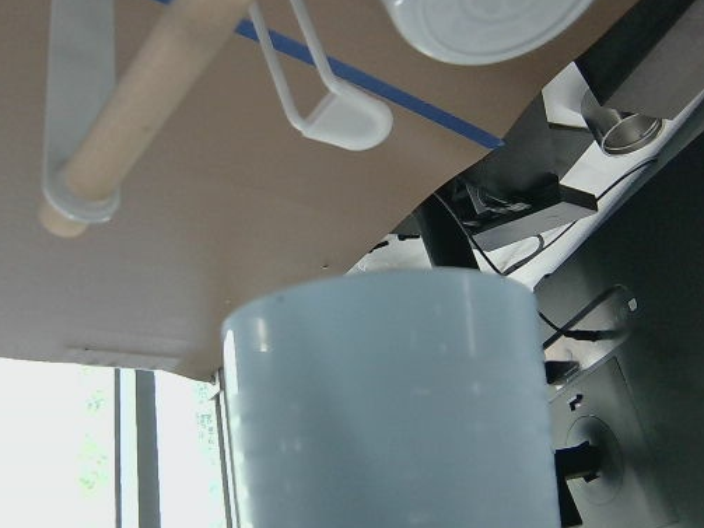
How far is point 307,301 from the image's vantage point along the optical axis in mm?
121

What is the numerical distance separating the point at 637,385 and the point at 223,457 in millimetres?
373

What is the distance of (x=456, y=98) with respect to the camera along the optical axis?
41.1 cm

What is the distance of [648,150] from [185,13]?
0.641m

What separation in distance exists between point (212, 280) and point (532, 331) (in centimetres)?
42.4

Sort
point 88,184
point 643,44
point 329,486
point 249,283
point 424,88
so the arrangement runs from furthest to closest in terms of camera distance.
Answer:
point 249,283
point 643,44
point 424,88
point 88,184
point 329,486

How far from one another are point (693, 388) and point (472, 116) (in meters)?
0.235

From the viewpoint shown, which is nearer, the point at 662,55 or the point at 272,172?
the point at 272,172

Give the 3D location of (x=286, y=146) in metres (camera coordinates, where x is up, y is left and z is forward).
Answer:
(0.076, 0.043, 0.415)

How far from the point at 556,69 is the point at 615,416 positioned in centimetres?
26.7

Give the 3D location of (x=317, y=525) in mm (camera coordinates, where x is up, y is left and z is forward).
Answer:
(-45, 6, 114)

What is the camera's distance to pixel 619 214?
1.675 ft

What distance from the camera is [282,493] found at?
0.119 metres

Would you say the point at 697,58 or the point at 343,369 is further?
the point at 697,58

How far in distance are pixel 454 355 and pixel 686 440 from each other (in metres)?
0.399

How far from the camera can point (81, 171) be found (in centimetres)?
15.9

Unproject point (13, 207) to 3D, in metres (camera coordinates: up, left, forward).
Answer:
(0.036, 0.218, 0.412)

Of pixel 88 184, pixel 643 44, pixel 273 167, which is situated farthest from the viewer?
pixel 643 44

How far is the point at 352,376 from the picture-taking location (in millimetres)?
115

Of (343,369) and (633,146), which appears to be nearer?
(343,369)

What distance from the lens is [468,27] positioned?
0.164m

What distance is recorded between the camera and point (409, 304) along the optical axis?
119mm

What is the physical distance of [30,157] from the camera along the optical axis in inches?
14.93
